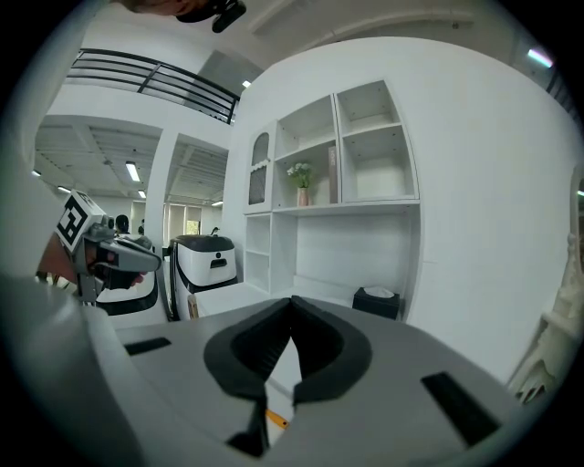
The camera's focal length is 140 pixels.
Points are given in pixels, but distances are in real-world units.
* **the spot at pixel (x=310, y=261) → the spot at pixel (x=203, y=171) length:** 314.6 centimeters
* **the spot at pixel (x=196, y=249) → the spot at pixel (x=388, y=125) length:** 141.2 centimeters
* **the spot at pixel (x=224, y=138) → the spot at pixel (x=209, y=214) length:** 466.9 centimeters
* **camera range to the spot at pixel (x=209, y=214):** 551.3 centimeters
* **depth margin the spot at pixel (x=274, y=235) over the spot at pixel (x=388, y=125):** 40.1 centimeters
